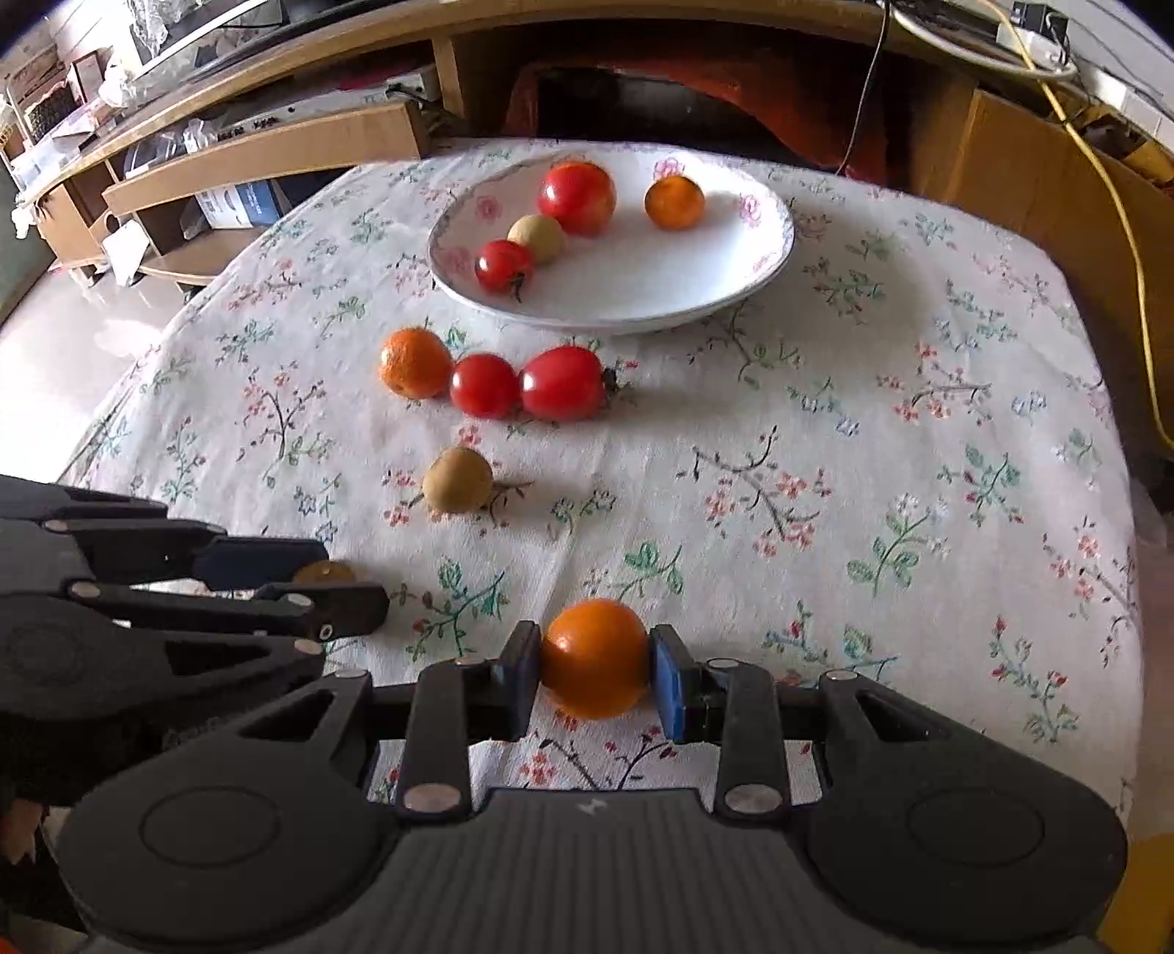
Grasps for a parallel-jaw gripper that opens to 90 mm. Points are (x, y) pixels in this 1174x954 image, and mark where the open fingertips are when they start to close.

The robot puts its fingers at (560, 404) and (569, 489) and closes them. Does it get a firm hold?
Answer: No

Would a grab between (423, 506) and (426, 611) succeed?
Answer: No

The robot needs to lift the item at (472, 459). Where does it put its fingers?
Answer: [[396, 484], [533, 503]]

